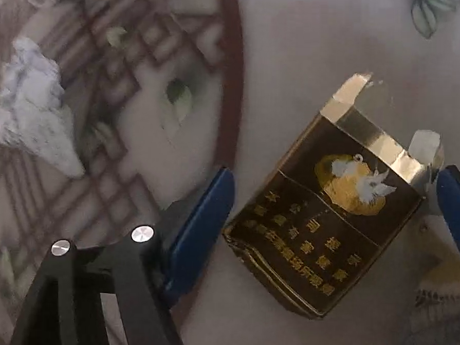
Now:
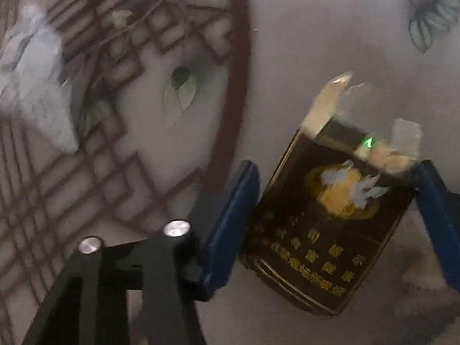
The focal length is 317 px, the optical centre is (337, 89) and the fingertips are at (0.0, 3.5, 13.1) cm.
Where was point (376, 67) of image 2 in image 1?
[378, 58]
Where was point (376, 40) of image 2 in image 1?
[377, 30]
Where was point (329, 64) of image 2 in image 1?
[328, 61]
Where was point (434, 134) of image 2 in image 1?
[445, 126]
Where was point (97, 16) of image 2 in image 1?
[93, 36]
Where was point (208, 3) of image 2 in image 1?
[199, 10]
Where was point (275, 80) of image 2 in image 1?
[271, 83]
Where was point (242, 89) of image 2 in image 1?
[238, 96]
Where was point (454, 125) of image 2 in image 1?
out of view
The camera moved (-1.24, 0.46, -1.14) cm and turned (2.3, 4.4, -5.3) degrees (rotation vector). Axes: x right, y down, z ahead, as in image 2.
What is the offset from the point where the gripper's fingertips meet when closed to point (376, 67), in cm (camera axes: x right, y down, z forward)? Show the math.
Same point in image 1: (378, 58)
Lens distortion: small
Without the rotation = (378, 58) rotated by (-2.3, -4.4, 5.3) degrees = (355, 74)
Disparity in x = 355 - 376 = -21 px
Pixels from centre = 355 - 337 = 18 px
Depth = (focal length * move right - pixels from centre * move ahead) / disparity = (317 * (-1.24) - 18 * (-1.14)) / (-21) = (-393.08 - (-20.52)) / (-21) = -372.56 / (-21) = 17.7 cm
Right of the camera = (x - centre x) * depth / focal length = (376 - 337) * 17.7 / 317 = 2.2 cm
Down from the camera = (y - centre y) * depth / focal length = (67 - 89) * 17.7 / 317 = -1.2 cm
Offset = (right, down, depth) - fingertips = (2.2, -1.2, 17.7) - (0.0, 3.5, 13.1) = (2.2, -4.7, 4.6) cm
Between the fingers? no
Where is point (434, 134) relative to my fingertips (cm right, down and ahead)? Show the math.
Same point in image 1: (445, 126)
Lens distortion: small
Without the rotation = (445, 126) rotated by (-2.3, -4.4, 5.3) degrees = (415, 147)
Disparity in x = 415 - 434 = -19 px
Pixels from centre = 415 - 337 = 78 px
Depth = (focal length * move right - pixels from centre * move ahead) / disparity = (317 * (-1.24) - 78 * (-1.14)) / (-19) = (-393.08 - (-88.92)) / (-19) = -304.16 / (-19) = 16.0 cm
Right of the camera: about 5.1 cm
Down from the camera: about 2.4 cm
Offset = (right, down, depth) - fingertips = (5.1, 2.4, 16.0) - (0.0, 3.5, 13.1) = (5.1, -1.1, 2.9) cm
Between the fingers? no
